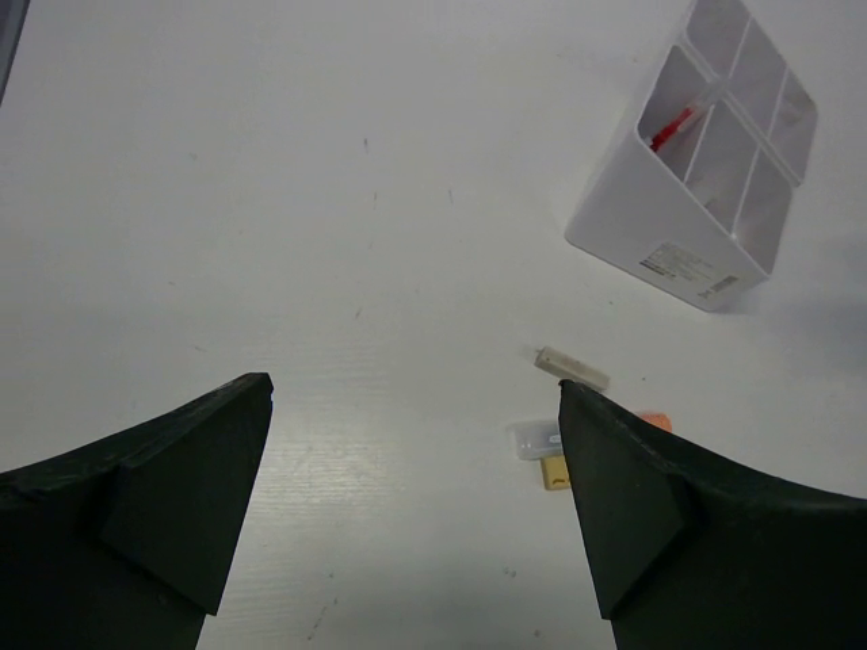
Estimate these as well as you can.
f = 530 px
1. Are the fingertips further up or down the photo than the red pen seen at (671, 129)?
down
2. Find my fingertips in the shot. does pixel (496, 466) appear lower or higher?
lower
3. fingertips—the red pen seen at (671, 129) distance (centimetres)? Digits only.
34.5
